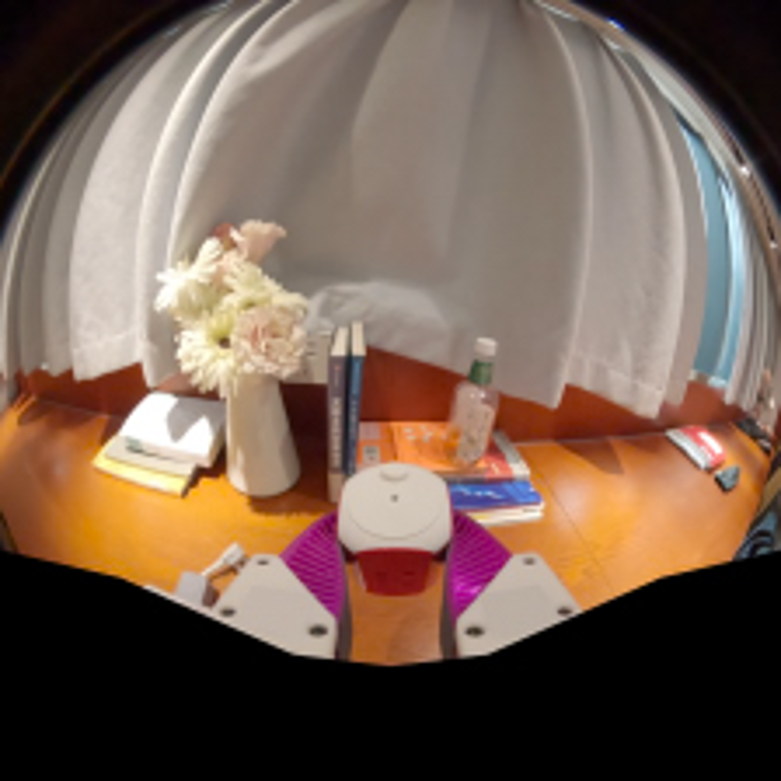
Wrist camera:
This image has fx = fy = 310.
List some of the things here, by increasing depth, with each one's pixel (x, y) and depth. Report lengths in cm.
flower bouquet: [238, 329]; 28.7 cm
white plastic plug: [235, 556]; 29.2 cm
blue book: [357, 350]; 35.7 cm
blue book: [339, 343]; 39.9 cm
white vase: [263, 458]; 41.4 cm
white book: [496, 517]; 42.0 cm
clear glass bottle: [475, 402]; 43.1 cm
blue book: [465, 496]; 44.7 cm
white book: [193, 430]; 45.1 cm
orange book: [423, 444]; 52.1 cm

